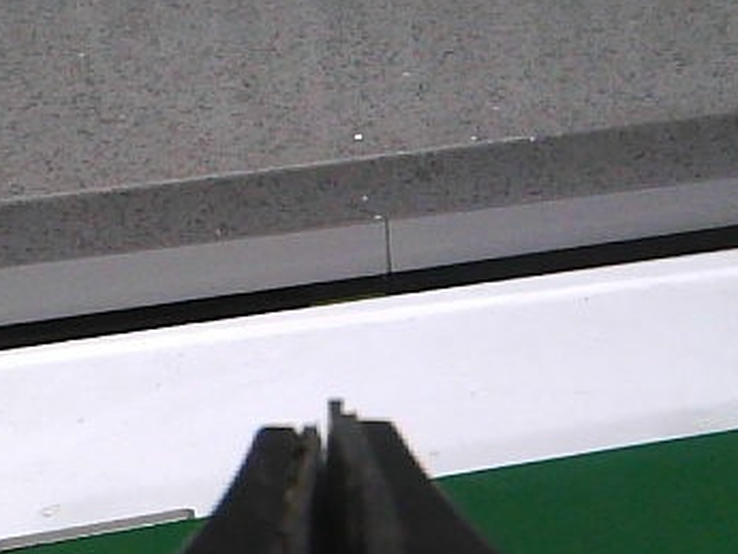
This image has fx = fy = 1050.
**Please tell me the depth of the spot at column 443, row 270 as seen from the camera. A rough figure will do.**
59 cm.

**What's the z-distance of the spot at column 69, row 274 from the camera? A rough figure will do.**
55 cm.

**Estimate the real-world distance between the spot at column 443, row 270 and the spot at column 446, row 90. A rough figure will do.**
10 cm.

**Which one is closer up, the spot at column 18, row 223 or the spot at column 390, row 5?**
The spot at column 18, row 223.

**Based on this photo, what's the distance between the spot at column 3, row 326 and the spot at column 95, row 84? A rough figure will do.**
15 cm.

